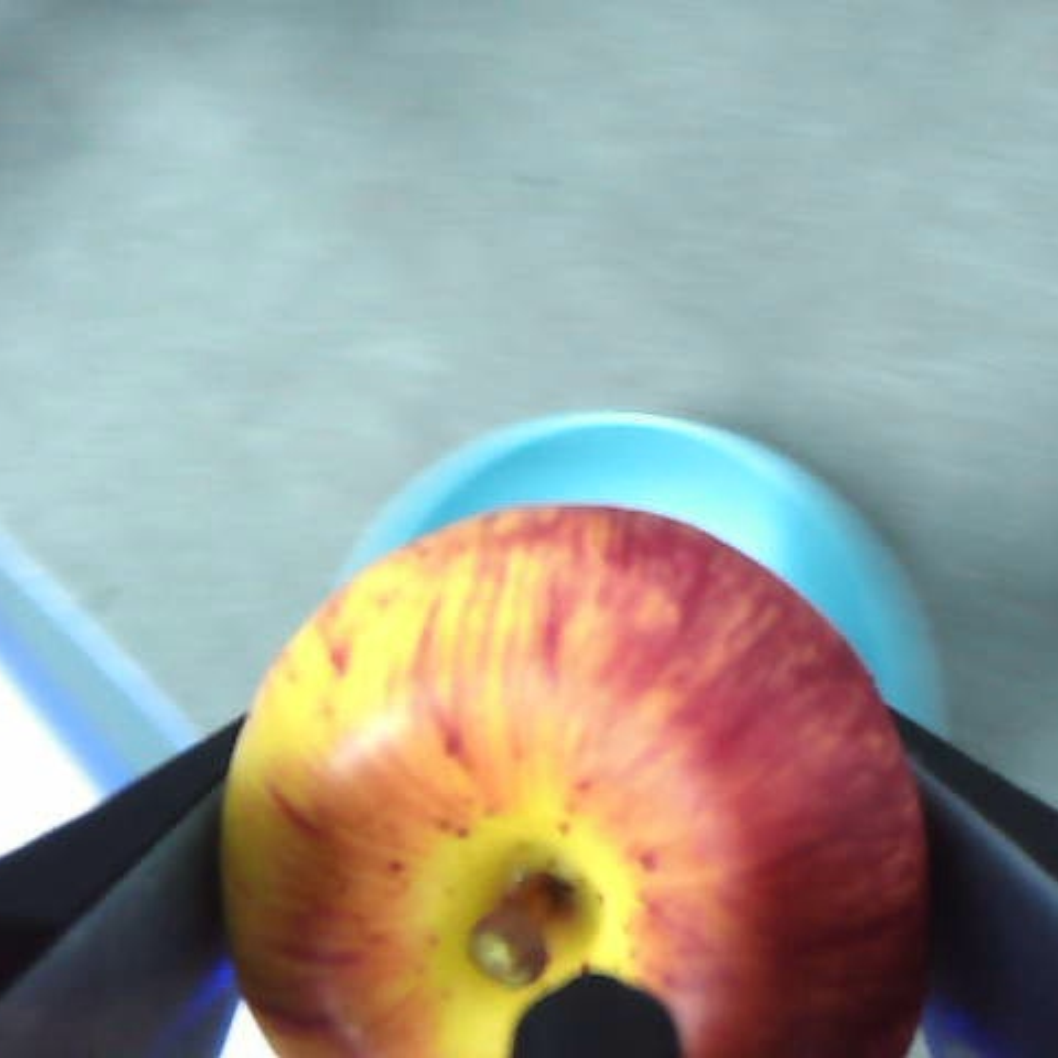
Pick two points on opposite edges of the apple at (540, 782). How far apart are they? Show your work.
Real size ≈ 6.5 cm
Opposite edges: (228, 782), (913, 782)
Size in pixels = 913 − 228 = 685 px
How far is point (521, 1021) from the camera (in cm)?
6.1
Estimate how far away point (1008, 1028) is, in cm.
9.3
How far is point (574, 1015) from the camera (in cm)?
6.1
